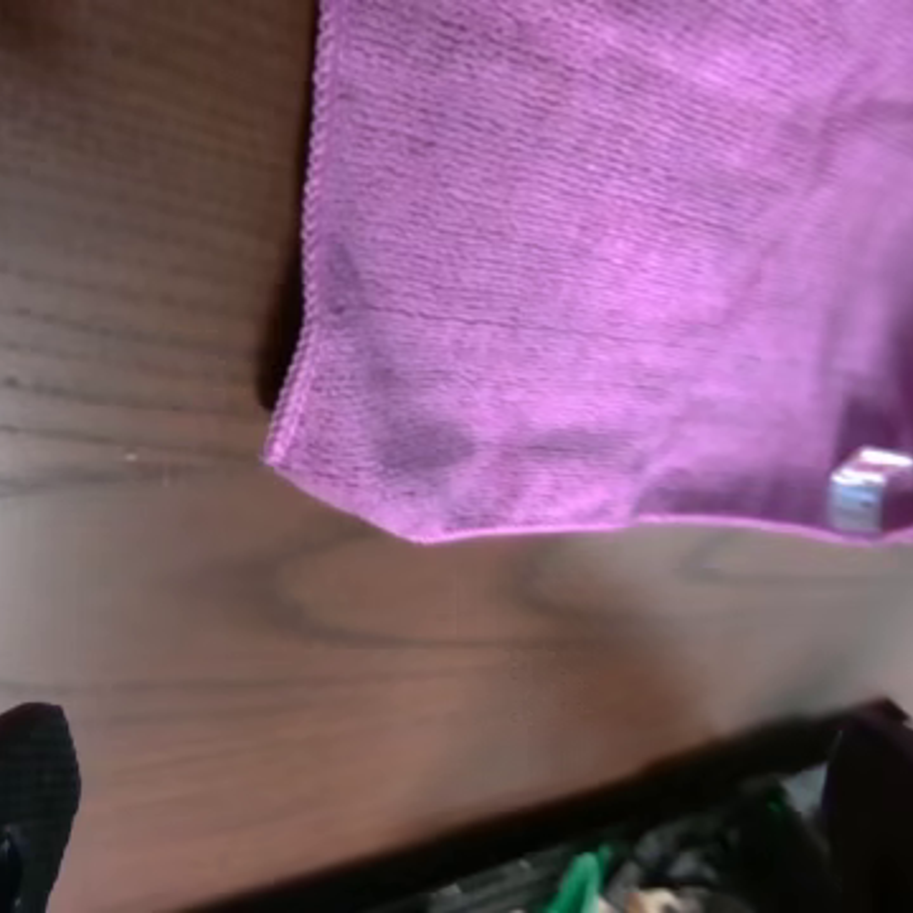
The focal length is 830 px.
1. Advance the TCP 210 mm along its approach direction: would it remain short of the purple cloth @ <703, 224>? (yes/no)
No.
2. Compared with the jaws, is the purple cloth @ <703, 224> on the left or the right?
Right.
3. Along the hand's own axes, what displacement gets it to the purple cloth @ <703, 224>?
71 mm right, then 31 mm up, then 157 mm forward.
